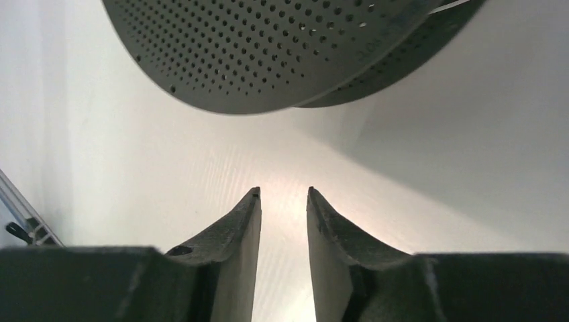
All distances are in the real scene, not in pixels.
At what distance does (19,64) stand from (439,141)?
0.52 metres

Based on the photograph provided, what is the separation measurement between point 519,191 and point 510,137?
2.5 centimetres

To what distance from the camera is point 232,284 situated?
0.221ft

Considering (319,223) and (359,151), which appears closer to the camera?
(319,223)

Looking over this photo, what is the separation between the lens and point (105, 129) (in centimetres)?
30.6

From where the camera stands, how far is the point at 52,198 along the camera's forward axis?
42.8cm

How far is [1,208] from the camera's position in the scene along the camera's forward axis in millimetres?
570

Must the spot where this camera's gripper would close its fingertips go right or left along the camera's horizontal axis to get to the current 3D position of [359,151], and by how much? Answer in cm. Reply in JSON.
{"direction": "right", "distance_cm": 4.2}

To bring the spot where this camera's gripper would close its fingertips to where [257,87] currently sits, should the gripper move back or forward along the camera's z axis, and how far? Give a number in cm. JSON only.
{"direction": "back", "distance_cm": 4.1}

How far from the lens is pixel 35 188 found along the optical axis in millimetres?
459

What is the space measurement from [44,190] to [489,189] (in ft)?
1.83

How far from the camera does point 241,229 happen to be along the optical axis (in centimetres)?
9.1

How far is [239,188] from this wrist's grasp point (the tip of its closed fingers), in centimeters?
7.7

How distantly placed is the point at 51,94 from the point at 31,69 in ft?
0.18

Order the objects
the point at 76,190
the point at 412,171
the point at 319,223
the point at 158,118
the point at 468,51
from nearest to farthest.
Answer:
1. the point at 319,223
2. the point at 468,51
3. the point at 412,171
4. the point at 158,118
5. the point at 76,190

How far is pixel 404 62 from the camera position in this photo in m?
0.14

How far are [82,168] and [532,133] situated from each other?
426 millimetres

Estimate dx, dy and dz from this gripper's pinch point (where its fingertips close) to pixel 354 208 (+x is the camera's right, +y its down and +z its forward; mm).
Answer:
(42, 11, 22)

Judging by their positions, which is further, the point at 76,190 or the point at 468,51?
the point at 76,190

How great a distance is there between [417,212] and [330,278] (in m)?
0.10

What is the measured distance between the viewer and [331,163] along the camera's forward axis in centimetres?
17.4

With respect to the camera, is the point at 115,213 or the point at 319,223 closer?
the point at 319,223

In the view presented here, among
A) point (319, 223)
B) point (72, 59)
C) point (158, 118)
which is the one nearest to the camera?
point (319, 223)

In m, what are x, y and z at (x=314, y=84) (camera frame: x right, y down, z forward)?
(0.009, -0.026, 0.097)

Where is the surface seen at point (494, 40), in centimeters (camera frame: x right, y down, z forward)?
(8.8, -5.1, 12.2)

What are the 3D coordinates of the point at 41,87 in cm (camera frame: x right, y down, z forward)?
(-31.7, -9.5, 37.0)

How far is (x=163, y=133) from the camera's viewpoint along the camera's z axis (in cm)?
25.5
